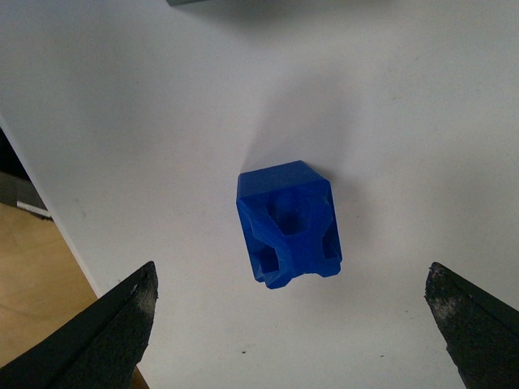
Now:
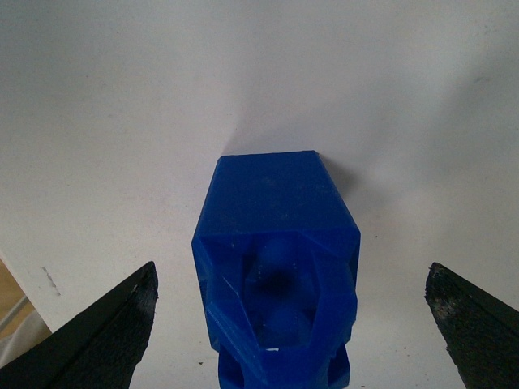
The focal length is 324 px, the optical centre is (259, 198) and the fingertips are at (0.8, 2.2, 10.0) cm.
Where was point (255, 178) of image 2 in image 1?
[265, 176]
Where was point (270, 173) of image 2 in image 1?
[274, 173]
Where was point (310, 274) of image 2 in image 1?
[305, 207]
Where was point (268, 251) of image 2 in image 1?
[280, 201]
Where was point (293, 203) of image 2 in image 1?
[290, 179]
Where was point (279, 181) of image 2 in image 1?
[280, 174]
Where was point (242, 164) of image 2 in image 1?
[255, 174]
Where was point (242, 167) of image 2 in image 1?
[255, 175]
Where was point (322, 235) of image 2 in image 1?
[308, 186]
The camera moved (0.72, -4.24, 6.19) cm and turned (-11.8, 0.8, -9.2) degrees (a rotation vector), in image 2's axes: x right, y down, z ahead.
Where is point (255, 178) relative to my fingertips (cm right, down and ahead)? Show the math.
Same point in image 1: (265, 176)
Lens distortion: small
Corrected for the turn = (265, 176) rotated by (11.8, -0.8, 9.2) degrees = (270, 108)
Disparity in y = 108 - 178 = -70 px
Pixels from centre = 108 - 198 = -90 px
Depth = (focal length * move down - pixels from centre * move ahead) / disparity = (324 * (-4.24) - (-90) * 6.19) / (-70) = (-1373.76 - (-557.1)) / (-70) = -816.66 / (-70) = 11.7 cm
Right of the camera = (x - centre x) * depth / focal length = (255 - 259) * 11.7 / 324 = -0.1 cm
Down from the camera = (y - centre y) * depth / focal length = (178 - 198) * 11.7 / 324 = -0.7 cm
From the fingertips = (right, down, depth) - fingertips = (-0.1, -0.7, 11.7) - (0.8, 2.2, 10.0) = (-0.9, -2.9, 1.7) cm
Is that point where the fingertips would close? no
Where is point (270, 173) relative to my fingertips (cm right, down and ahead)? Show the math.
Same point in image 1: (274, 173)
Lens distortion: small
Corrected for the turn = (274, 173) rotated by (11.8, -0.8, 9.2) degrees = (279, 107)
Disparity in y = 107 - 173 = -66 px
Pixels from centre = 107 - 198 = -91 px
Depth = (focal length * move down - pixels from centre * move ahead) / disparity = (324 * (-4.24) - (-91) * 6.19) / (-66) = (-1373.76 - (-563.29)) / (-66) = -810.47 / (-66) = 12.3 cm
Right of the camera = (x - centre x) * depth / focal length = (270 - 259) * 12.3 / 324 = 0.4 cm
Down from the camera = (y - centre y) * depth / focal length = (173 - 198) * 12.3 / 324 = -0.9 cm
From the fingertips = (right, down, depth) - fingertips = (0.4, -0.9, 12.3) - (0.8, 2.2, 10.0) = (-0.4, -3.1, 2.3) cm
Is that point where the fingertips would close? no
